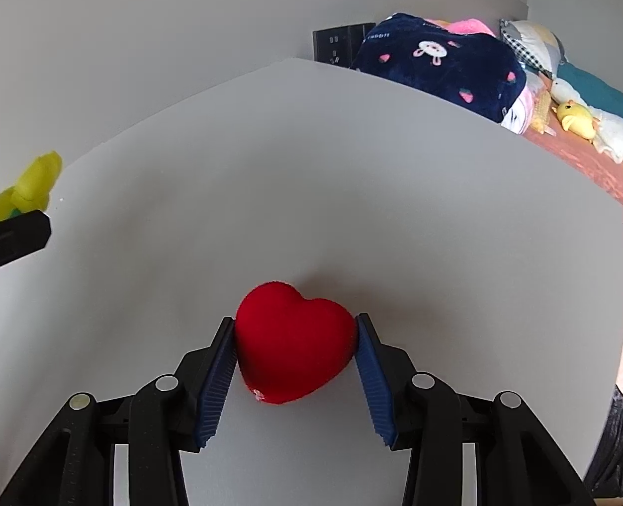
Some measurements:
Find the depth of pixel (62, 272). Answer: ~0.163 m
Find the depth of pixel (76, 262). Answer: ~0.168 m
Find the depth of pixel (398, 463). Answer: ~0.099 m
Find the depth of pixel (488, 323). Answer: ~0.135 m
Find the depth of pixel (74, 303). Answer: ~0.148 m
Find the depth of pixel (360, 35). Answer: ~0.453 m
